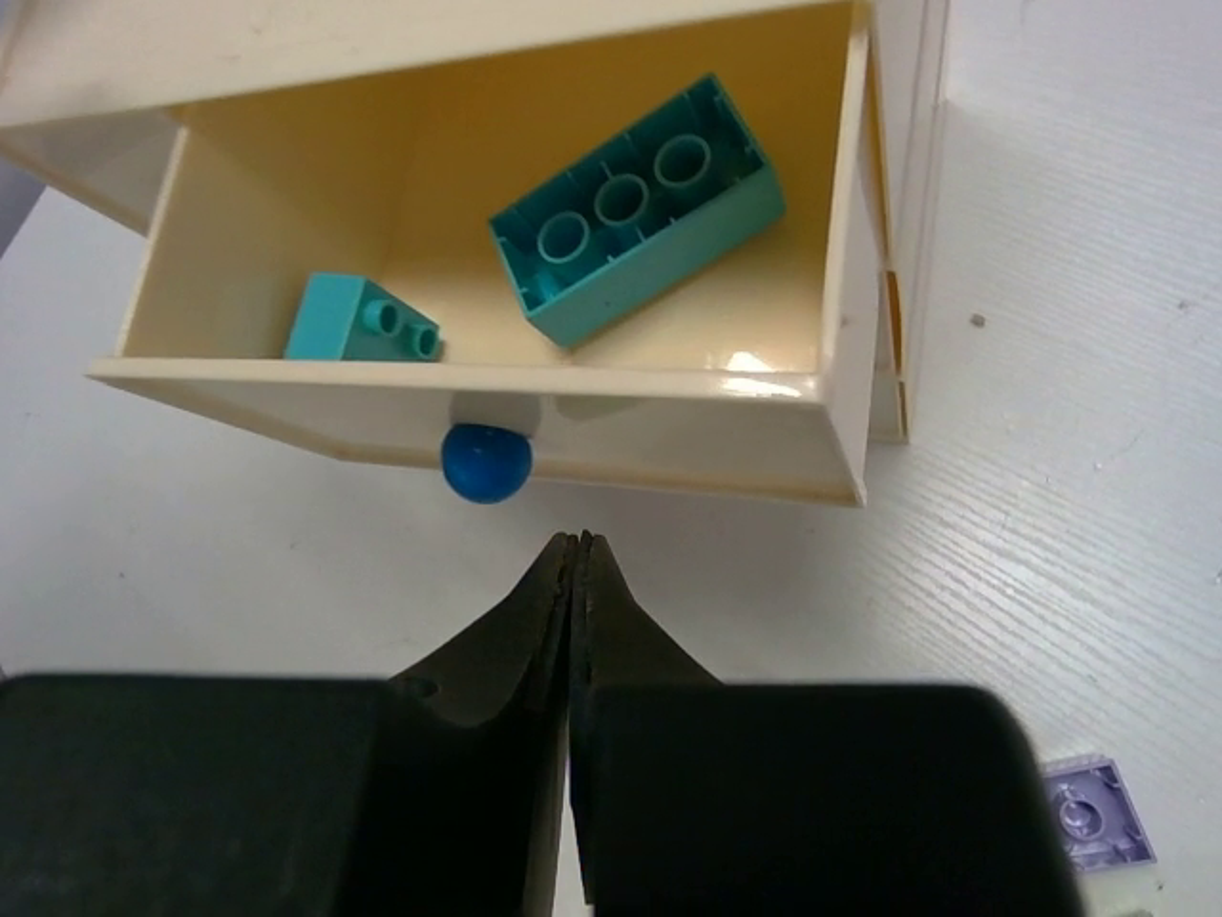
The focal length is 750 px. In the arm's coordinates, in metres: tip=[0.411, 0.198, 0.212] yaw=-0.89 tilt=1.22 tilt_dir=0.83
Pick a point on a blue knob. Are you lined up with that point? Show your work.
Blue knob: at (482, 463)
Where the gripper would land, going straight down: (764, 636)
Error right in the picture ~ -0.018 m
Error up in the picture ~ 0.018 m
Picture right, in the arm's axes = (cos(yaw), sin(yaw)) = (cos(-0.89), sin(-0.89)) = (0.629, -0.777)
Picture up, in the arm's axes = (-sin(yaw), cos(yaw)) = (0.777, 0.629)
Move = error right * picture right + error up * picture up = -0.018 * (0.629, -0.777) + 0.018 * (0.777, 0.629) = (0.003, 0.025) m
New position = tip + move = (0.411, 0.198) + (0.003, 0.025) = (0.414, 0.223) m
Length of the move = sqrt(0.003**2 + 0.025**2) = 0.025 m
Lined up (within 0.02 m)? 0.025 >= 0.02, so no
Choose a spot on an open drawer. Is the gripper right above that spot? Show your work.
Open drawer: at (631, 425)
Where the gripper would land, going straight down: (764, 636)
Error right in the picture ~ 0.020 m (measured in the arm's xy plane; from this camera angle, the point appears left of the landing spot)
Error up in the picture ~ 0.016 m
Picture right, in the arm's axes = (cos(yaw), sin(yaw)) = (cos(-0.89), sin(-0.89)) = (0.629, -0.777)
Picture up, in the arm's axes = (-sin(yaw), cos(yaw)) = (0.777, 0.629)
Move = error right * picture right + error up * picture up = 0.020 * (0.629, -0.777) + 0.016 * (0.777, 0.629) = (0.025, -0.005) m
New position = tip + move = (0.411, 0.198) + (0.025, -0.005) = (0.436, 0.193) m
Length of the move = sqrt(0.025**2 + (-0.005)**2) = 0.025 m
Lined up (within 0.02 m)? 0.025 >= 0.02, so no
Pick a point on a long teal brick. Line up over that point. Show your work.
Long teal brick: at (636, 211)
Where the gripper would land, going straight down: (764, 636)
Error right in the picture ~ 0.011 m (measured in the arm's xy plane; from this camera angle, the point appears left of the landing spot)
Error up in the picture ~ 0.081 m
Picture right, in the arm's axes = (cos(yaw), sin(yaw)) = (cos(-0.89), sin(-0.89)) = (0.629, -0.777)
Picture up, in the arm's axes = (-sin(yaw), cos(yaw)) = (0.777, 0.629)
Move = error right * picture right + error up * picture up = 0.011 * (0.629, -0.777) + 0.081 * (0.777, 0.629) = (0.070, 0.042) m
New position = tip + move = (0.411, 0.198) + (0.070, 0.042) = (0.481, 0.240) m
Length of the move = sqrt(0.070**2 + 0.042**2) = 0.082 m
Lined up to begin with (within 0.02 m)? 0.082 >= 0.02, so no
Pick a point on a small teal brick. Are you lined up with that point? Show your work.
Small teal brick: at (363, 319)
Where the gripper would land, going straight down: (764, 636)
Error right in the picture ~ -0.059 m
Error up in the picture ~ 0.062 m
Picture right, in the arm's axes = (cos(yaw), sin(yaw)) = (cos(-0.89), sin(-0.89)) = (0.629, -0.777)
Picture up, in the arm's axes = (-sin(yaw), cos(yaw)) = (0.777, 0.629)
Move = error right * picture right + error up * picture up = -0.059 * (0.629, -0.777) + 0.062 * (0.777, 0.629) = (0.011, 0.085) m
New position = tip + move = (0.411, 0.198) + (0.011, 0.085) = (0.422, 0.283) m
Length of the move = sqrt(0.011**2 + 0.085**2) = 0.086 m
Lined up (within 0.02 m)? 0.086 >= 0.02, so no
